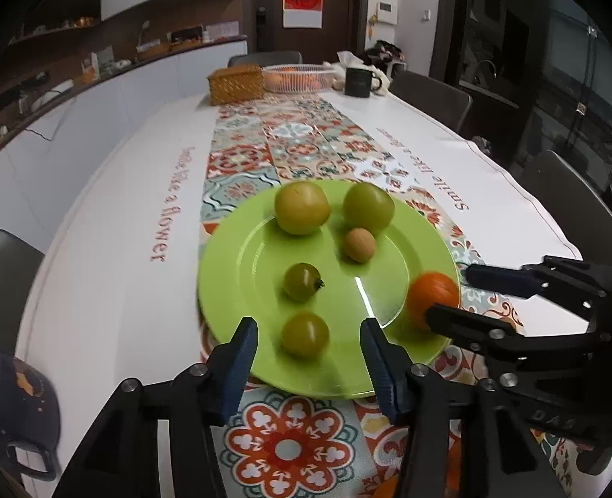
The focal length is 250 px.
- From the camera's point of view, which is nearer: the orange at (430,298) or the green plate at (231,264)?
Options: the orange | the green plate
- the orange
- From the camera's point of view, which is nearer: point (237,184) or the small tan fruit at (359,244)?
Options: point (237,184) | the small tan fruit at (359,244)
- the small tan fruit at (359,244)
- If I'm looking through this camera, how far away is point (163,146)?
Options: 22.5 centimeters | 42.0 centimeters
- 42.0 centimeters
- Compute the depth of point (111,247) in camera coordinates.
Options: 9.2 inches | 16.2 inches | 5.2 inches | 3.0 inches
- 9.2 inches
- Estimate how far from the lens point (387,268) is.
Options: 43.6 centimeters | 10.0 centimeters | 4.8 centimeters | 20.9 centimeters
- 20.9 centimeters
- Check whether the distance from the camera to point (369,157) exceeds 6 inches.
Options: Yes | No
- Yes
